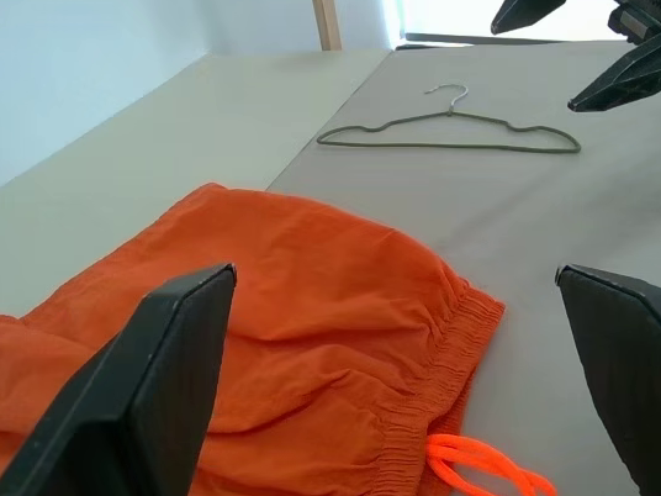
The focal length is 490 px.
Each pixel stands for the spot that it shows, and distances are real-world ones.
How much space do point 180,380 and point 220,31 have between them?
3.406 ft

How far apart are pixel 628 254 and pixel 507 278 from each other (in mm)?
88

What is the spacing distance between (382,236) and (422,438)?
16.3 centimetres

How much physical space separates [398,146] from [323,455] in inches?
14.29

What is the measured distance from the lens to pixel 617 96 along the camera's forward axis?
23.0 cm

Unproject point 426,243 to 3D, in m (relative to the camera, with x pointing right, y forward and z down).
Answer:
(0.078, 0.394, -0.004)

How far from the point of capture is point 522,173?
17.45 inches

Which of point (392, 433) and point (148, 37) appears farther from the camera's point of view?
point (148, 37)

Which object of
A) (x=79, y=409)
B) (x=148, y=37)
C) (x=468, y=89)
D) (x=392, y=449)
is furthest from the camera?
(x=148, y=37)

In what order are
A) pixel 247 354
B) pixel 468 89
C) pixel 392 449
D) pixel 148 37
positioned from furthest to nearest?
pixel 148 37, pixel 468 89, pixel 247 354, pixel 392 449

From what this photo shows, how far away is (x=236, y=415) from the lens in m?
0.281

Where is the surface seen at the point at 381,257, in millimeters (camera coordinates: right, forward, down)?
(38, 357, 7)

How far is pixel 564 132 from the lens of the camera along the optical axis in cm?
48.3

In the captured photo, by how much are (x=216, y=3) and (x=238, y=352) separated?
866mm

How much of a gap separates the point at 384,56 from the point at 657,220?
538 millimetres

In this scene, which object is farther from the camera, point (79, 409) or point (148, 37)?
point (148, 37)

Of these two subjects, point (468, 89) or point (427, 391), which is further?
point (468, 89)

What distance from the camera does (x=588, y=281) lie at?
0.091 m

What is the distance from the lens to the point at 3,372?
0.321 metres

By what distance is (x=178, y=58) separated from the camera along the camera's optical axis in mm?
900

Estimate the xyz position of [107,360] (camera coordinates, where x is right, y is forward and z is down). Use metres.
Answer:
(-0.031, 0.067, 0.016)

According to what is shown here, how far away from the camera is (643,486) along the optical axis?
0.240 feet

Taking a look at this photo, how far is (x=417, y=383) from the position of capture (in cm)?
27.6
